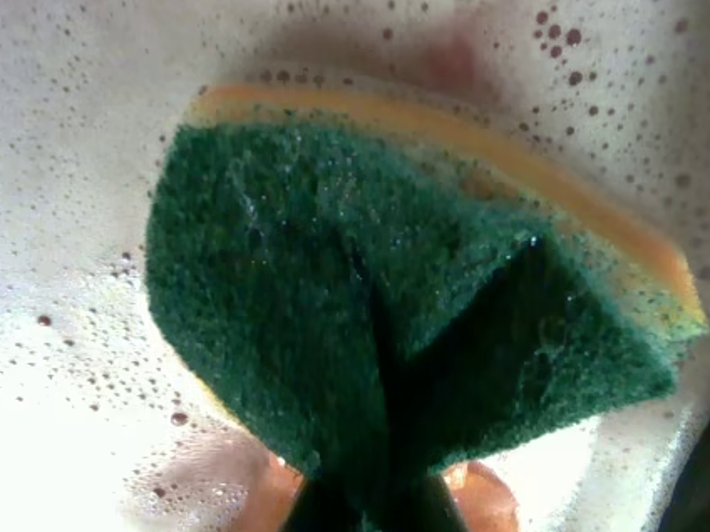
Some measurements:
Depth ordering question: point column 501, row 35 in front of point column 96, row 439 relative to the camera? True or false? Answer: True.
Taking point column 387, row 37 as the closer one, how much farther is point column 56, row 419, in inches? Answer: 1.0
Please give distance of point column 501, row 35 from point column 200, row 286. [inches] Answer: 2.3
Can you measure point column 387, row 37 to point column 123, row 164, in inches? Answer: 1.8
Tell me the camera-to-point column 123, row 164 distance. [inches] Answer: 3.5
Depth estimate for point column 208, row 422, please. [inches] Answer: 4.2
